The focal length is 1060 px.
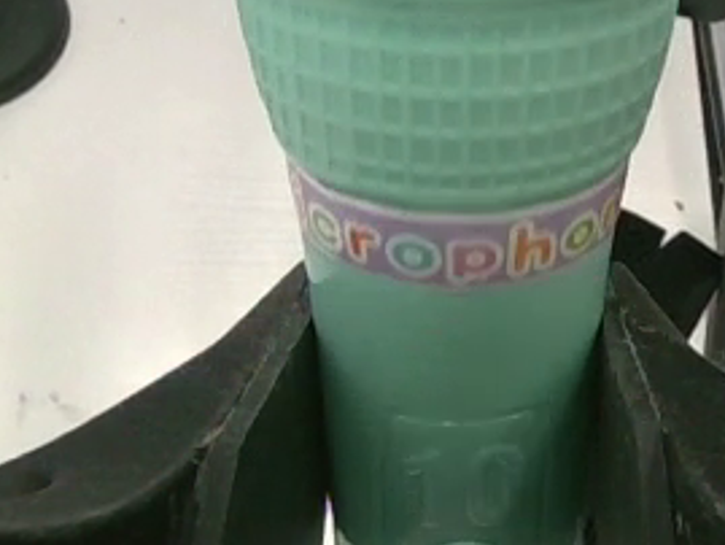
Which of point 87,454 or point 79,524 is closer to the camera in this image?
point 79,524

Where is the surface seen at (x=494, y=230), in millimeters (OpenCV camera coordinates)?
(13, -4, 99)

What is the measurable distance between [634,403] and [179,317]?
1.444 ft

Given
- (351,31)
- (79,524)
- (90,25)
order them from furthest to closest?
(90,25), (351,31), (79,524)

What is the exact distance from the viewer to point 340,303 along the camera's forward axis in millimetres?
112

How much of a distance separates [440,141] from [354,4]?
0.050 ft

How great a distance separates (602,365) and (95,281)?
0.443 meters

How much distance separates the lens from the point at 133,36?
23.24 inches

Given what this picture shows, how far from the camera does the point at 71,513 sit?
0.231 feet

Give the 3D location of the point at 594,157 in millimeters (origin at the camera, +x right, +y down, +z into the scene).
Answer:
(22, -11, 97)

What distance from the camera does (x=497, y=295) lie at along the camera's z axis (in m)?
0.105

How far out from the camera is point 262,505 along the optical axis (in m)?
0.099

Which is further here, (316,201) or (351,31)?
(316,201)

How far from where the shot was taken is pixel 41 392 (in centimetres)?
50.4

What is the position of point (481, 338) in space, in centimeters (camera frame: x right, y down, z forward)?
(1.2, 0.7, 10.8)

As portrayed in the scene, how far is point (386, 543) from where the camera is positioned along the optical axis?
12.5 cm

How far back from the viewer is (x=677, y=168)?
556 mm

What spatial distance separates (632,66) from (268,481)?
0.050 metres

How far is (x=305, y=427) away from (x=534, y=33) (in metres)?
0.052

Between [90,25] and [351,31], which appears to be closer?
[351,31]

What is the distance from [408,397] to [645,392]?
1.09 inches

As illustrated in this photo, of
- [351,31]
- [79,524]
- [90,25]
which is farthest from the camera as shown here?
[90,25]

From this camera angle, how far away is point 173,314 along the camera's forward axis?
0.520 m
